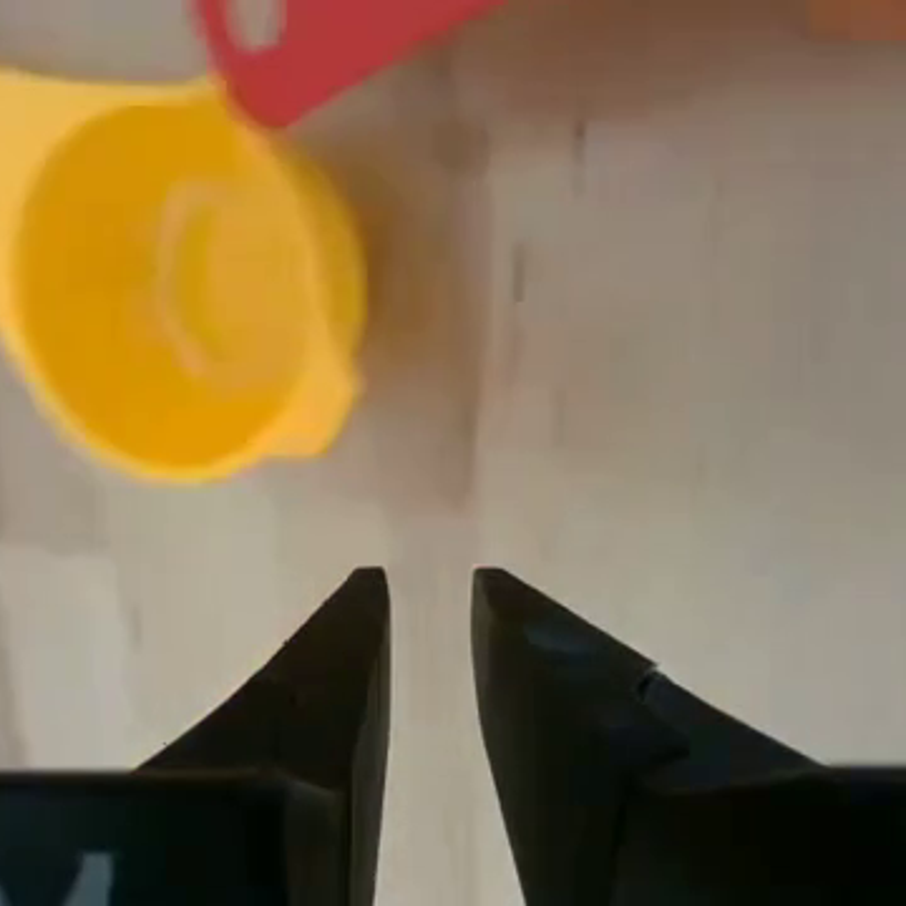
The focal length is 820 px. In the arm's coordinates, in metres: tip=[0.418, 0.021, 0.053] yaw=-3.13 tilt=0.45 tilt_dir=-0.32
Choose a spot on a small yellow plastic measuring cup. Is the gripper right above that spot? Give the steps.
Small yellow plastic measuring cup: pixel (142, 240)
Spot straight below the gripper: (532, 500)
Gap right in the picture ≈ -0.075 m
Gap up in the picture ≈ 0.048 m
Picture right, in the arm's axes = (cos(yaw), sin(yaw)) = (cos(-3.13), sin(-3.13)) = (-1.000, -0.012)
Picture up, in the arm's axes = (-sin(yaw), cos(yaw)) = (0.012, -1.000)
Move = gap right × picture right + gap up × picture up = -0.075 × (-1.000, -0.012) + 0.048 × (0.012, -1.000) = (0.076, -0.047) m
New position = tip + move = (0.418, 0.021) + (0.076, -0.047) = (0.494, -0.026) m
Distance to move = √(0.076² + (-0.047)²) = 0.089 m
Lined up (within 0.02 m)? 0.089 ≥ 0.02, so no
